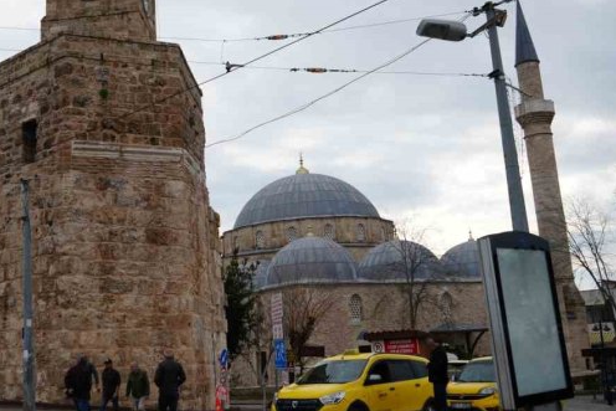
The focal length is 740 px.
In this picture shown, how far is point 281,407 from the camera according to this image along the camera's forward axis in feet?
43.0

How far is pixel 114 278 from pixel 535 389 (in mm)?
11468

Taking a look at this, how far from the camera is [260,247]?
219 feet

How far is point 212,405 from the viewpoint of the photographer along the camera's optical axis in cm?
1855

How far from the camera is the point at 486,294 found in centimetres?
865

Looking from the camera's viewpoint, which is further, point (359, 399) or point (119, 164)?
point (119, 164)

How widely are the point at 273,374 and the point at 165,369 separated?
36.9 meters

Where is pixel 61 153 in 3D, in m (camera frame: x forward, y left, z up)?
(17.60, 6.07, 1.28)

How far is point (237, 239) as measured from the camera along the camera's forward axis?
68583mm

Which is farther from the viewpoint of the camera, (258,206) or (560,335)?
(258,206)

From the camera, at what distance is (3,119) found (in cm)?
1919

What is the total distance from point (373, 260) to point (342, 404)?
42789 millimetres

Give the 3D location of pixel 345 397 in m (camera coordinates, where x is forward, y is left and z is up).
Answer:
(12.87, -0.63, -3.31)

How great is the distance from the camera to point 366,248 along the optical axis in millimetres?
65321

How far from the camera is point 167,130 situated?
18868mm

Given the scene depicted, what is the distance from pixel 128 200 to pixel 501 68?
10.8m

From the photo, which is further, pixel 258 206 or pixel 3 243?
pixel 258 206

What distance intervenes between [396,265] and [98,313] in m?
38.1

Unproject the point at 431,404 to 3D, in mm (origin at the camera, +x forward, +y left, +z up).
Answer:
(14890, -2403, -3912)

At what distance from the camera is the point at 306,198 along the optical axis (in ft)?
222

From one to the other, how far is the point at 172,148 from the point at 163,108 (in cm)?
109

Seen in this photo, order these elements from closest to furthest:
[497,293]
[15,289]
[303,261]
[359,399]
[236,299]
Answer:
[497,293] < [359,399] < [15,289] < [236,299] < [303,261]

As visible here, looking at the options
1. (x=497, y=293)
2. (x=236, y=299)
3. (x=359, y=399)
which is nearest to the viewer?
(x=497, y=293)
